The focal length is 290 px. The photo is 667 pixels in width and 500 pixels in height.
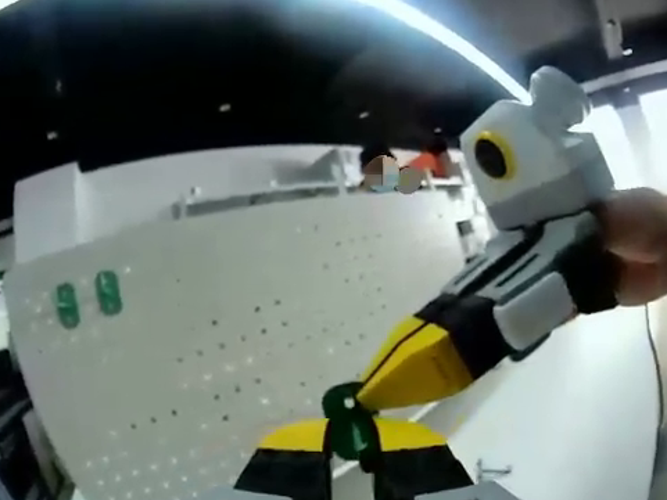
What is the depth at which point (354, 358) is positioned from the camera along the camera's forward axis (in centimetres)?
37.0

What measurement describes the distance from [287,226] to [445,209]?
0.337 meters

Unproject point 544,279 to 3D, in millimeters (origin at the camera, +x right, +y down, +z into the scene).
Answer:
(76, 9, 87)

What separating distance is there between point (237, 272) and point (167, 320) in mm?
94

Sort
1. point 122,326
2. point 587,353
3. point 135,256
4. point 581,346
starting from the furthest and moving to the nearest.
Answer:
point 581,346
point 587,353
point 135,256
point 122,326

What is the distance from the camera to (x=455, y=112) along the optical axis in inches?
145.20

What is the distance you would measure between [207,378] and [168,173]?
8.865 feet

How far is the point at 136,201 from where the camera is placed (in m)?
2.213

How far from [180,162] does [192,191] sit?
683mm

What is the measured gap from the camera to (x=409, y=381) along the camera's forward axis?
0.331 ft

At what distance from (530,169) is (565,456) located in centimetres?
33.1

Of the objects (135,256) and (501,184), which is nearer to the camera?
(501,184)

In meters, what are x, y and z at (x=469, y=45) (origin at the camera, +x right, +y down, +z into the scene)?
(1.125, -1.818, 1.894)

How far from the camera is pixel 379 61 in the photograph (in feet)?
7.986

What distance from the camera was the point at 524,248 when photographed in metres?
0.126

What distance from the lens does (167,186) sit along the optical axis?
2.376 m

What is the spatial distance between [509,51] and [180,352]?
3.952m

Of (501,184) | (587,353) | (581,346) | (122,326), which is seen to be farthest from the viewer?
(581,346)

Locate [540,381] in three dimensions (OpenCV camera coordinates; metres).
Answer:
(0.349, 0.213, 0.370)

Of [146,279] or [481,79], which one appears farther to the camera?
[481,79]

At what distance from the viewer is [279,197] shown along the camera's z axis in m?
2.561

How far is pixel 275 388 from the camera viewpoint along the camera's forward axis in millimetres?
304
